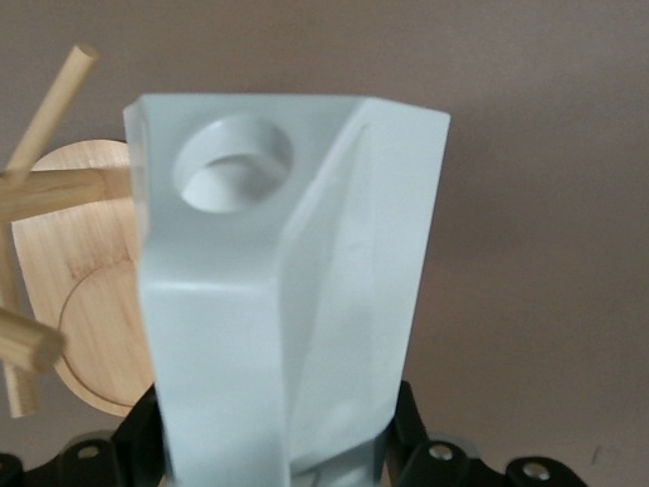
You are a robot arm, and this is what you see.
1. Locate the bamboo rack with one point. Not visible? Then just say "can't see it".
<92, 306>
